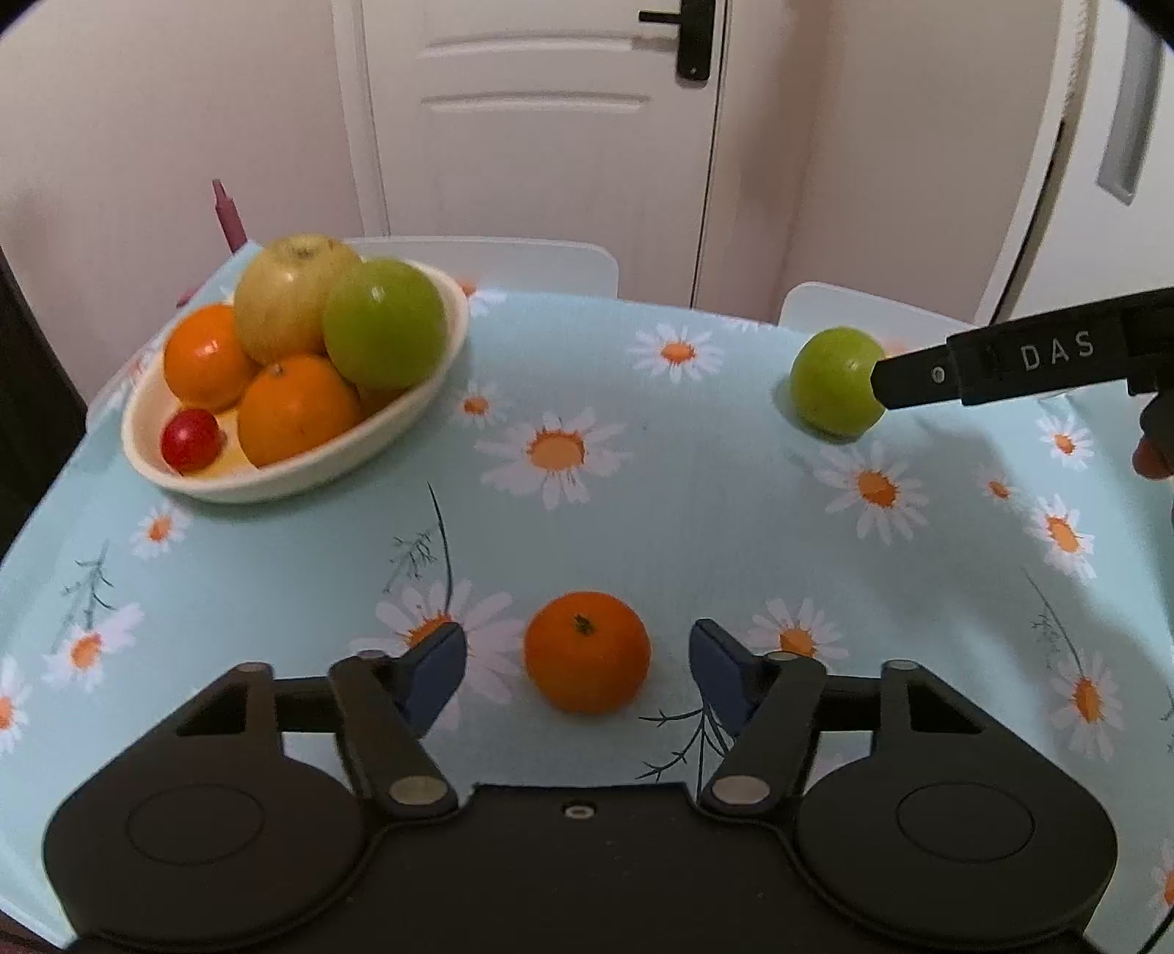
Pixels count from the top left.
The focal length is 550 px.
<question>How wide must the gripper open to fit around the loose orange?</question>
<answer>0.039 m</answer>
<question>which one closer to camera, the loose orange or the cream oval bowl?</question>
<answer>the loose orange</answer>
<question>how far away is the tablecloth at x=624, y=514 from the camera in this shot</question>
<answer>0.222 m</answer>
